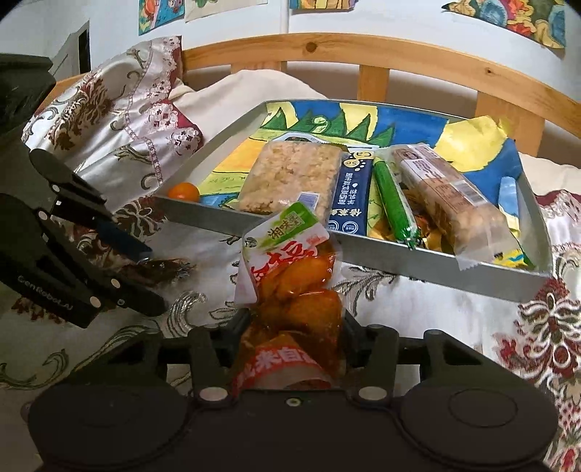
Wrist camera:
- Can you tell how far the spot at pixel 180,154 is from the camera? No need to be exact.
- Around 13 in.
- Camera-to-spot at pixel 425,290 range? No need to be exact.
- Around 6 in.
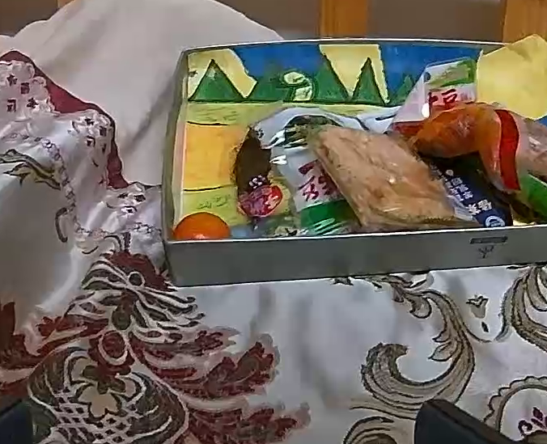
- Can you tell how far the spot at pixel 103,136 is from the camera? No need to be exact.
- Around 16 in.
- Camera-to-spot at pixel 119,424 range? No need to be exact.
- Around 9 in.
